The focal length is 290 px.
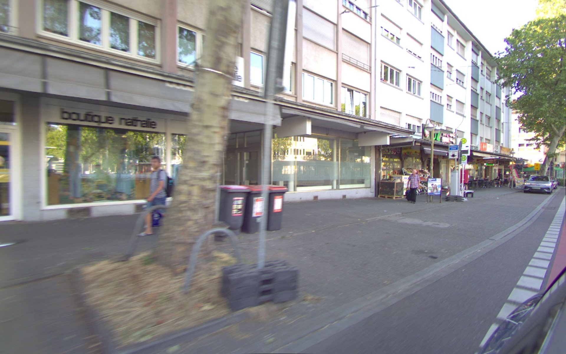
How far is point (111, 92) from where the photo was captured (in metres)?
6.01

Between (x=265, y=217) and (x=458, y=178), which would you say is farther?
(x=458, y=178)

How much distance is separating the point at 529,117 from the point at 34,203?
3563 cm

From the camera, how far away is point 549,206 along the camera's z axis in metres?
14.6

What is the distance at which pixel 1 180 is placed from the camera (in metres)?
6.68

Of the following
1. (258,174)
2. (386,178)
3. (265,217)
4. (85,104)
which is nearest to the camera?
(265,217)

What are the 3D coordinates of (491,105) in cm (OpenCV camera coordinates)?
(2644, -820, 3643)

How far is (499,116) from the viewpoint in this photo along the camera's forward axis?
38.5m

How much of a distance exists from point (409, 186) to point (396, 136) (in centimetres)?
324

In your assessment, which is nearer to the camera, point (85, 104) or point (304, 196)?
point (85, 104)

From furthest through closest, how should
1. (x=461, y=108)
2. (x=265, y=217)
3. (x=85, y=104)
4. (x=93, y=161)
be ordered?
(x=461, y=108)
(x=93, y=161)
(x=85, y=104)
(x=265, y=217)

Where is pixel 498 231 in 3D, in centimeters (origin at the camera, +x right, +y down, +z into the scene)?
(580, 147, 774)

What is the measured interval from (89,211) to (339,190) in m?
11.0

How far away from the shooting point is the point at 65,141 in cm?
817

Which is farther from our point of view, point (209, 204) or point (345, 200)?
point (345, 200)

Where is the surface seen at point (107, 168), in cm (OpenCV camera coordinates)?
(-530, -15, 902)

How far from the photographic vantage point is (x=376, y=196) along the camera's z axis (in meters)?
17.1

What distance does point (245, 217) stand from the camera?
670 centimetres

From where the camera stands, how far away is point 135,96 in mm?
6365

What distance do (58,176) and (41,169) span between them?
1.17 metres

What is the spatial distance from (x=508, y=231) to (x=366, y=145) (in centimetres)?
1026

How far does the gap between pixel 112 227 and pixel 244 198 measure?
3.06 m

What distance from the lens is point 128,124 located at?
331 inches
